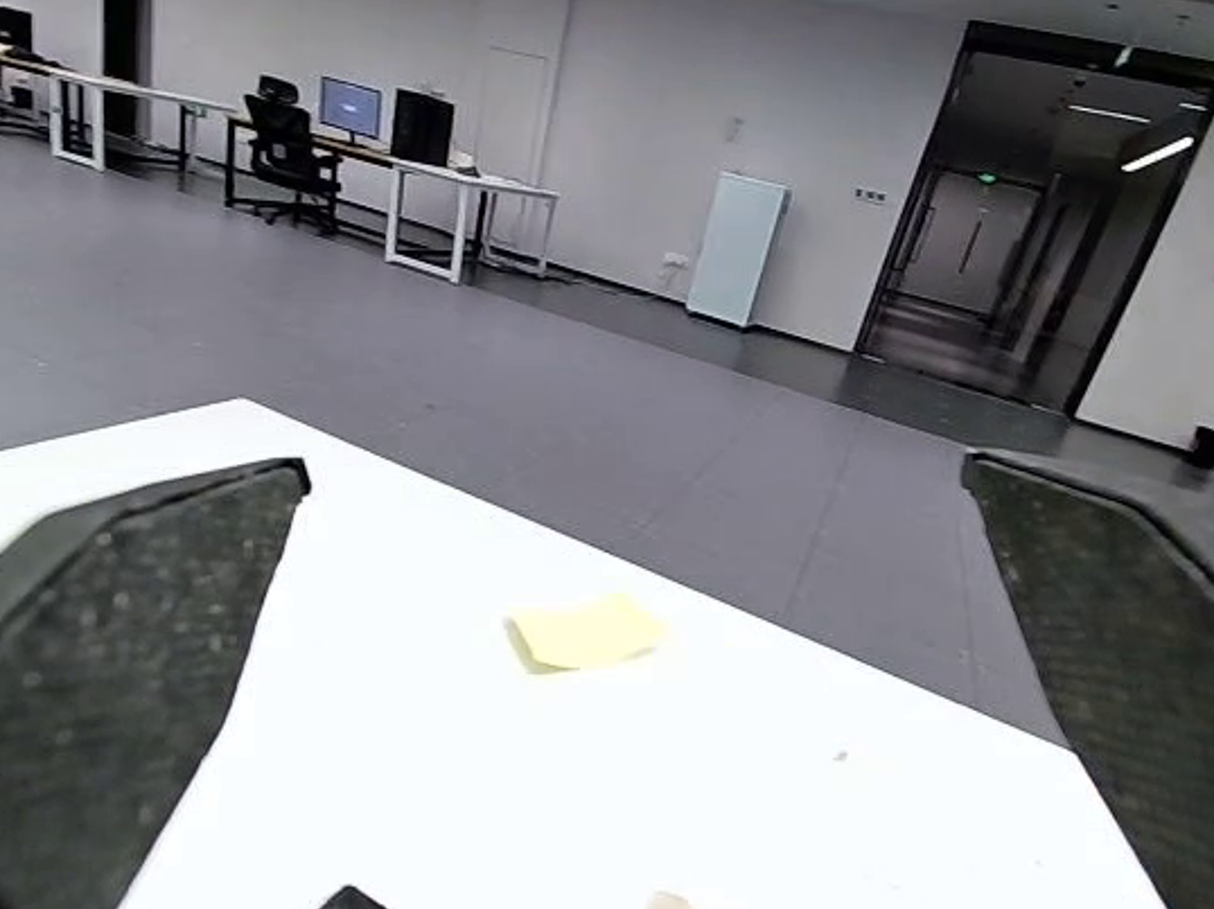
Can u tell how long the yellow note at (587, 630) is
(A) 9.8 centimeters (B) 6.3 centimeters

A

